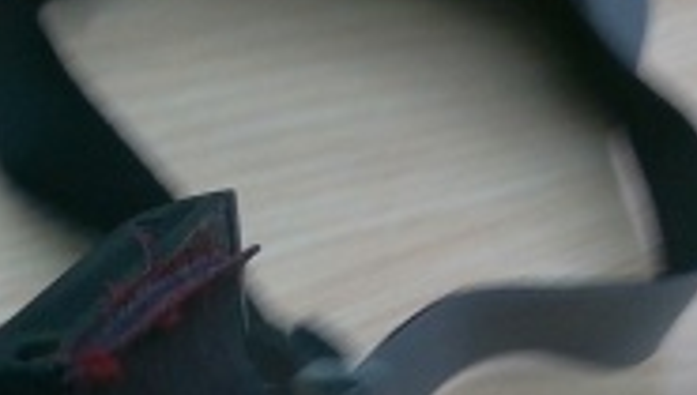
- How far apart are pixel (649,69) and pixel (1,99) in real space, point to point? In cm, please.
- ~16.0 centimeters
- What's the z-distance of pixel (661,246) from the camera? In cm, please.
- ~16.9 centimeters
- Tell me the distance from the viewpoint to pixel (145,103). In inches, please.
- ~8.3 inches
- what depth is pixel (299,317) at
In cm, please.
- ~16.5 centimeters
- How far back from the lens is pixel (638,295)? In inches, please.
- ~5.0 inches
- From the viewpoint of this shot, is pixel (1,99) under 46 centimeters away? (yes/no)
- yes
